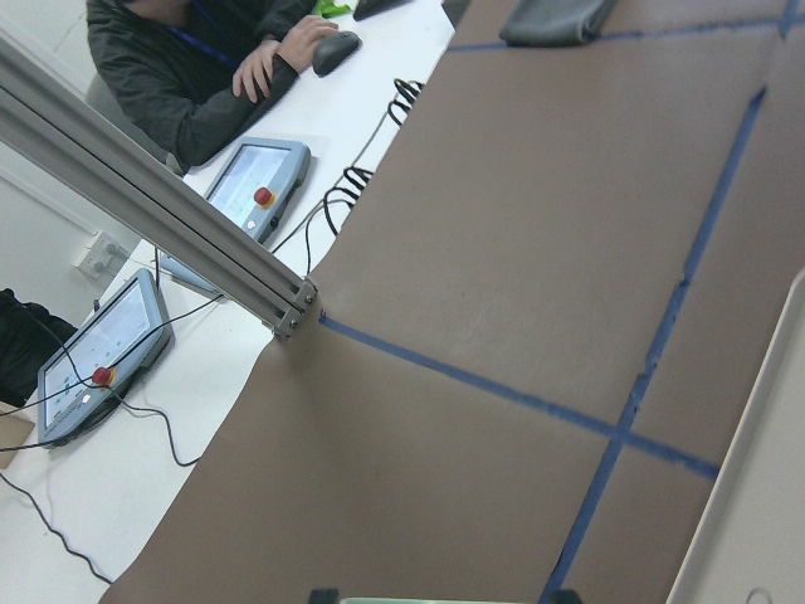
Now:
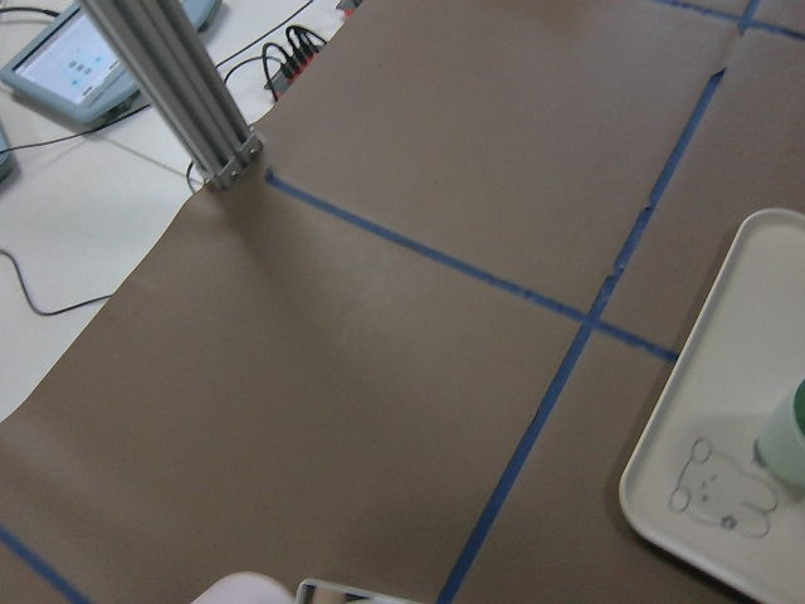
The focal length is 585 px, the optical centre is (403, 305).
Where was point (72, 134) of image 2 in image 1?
[209, 300]
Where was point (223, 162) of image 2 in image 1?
[280, 315]
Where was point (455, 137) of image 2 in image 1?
[479, 247]
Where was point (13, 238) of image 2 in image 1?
[168, 397]
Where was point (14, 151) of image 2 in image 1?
[170, 323]
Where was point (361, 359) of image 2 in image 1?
[393, 494]
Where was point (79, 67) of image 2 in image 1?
hidden
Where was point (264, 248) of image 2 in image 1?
[316, 389]
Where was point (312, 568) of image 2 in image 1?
out of view
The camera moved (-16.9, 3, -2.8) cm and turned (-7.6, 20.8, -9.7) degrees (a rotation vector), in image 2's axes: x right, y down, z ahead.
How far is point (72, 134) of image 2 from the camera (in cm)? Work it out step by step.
Same point in image 1: (209, 300)
Lens distortion: small
With the camera's turn undone = (209, 300) rotated by (7.6, -20.8, 9.7) degrees = (-66, 149)
Parallax in x = -66 - 72 = -138 px
Pixels from centre = -66 - 403 = -469 px
Depth = (focal length * move right - pixels from centre * move ahead) / parallax = (585 * (-16.9) - (-469) * (-2.8)) / (-138) = (-9886.5 - 1313.2) / (-138) = -11199.7 / (-138) = 81.2 cm
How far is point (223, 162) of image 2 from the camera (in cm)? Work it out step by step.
Same point in image 1: (280, 315)
Lens distortion: small
With the camera's turn undone = (280, 315) rotated by (7.6, -20.8, 9.7) degrees = (33, 187)
Parallax in x = 33 - 223 = -190 px
Pixels from centre = 33 - 403 = -370 px
Depth = (focal length * move right - pixels from centre * move ahead) / parallax = (585 * (-16.9) - (-370) * (-2.8)) / (-190) = (-9886.5 - 1036) / (-190) = -10922.5 / (-190) = 57.5 cm
